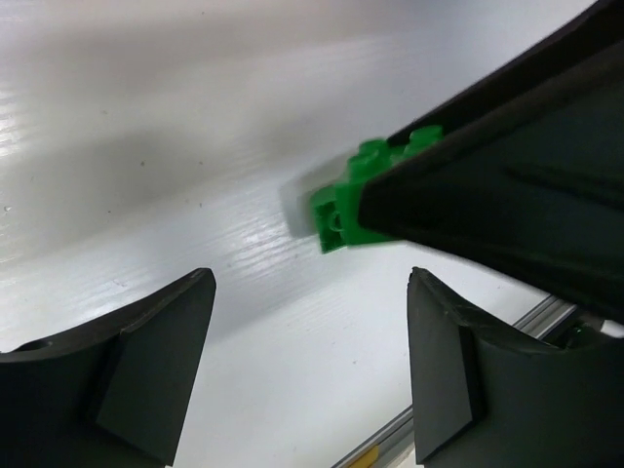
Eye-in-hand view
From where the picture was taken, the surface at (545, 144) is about 7.4 centimetres away.
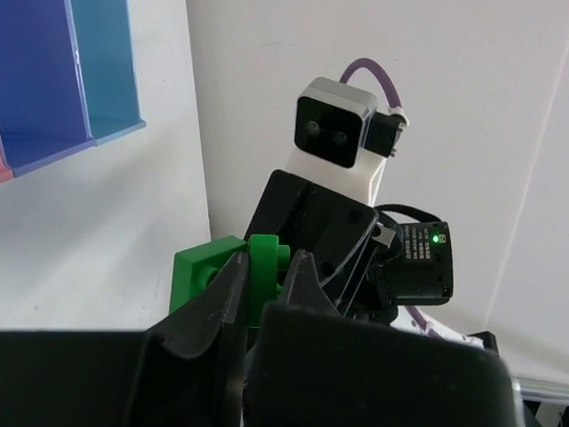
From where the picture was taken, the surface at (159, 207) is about 54.2 centimetres away.
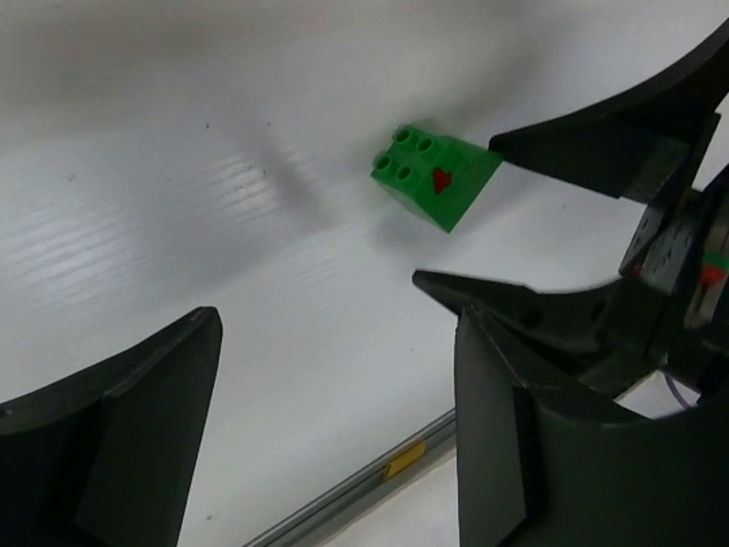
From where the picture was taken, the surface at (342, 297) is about 28.9 centimetres away.
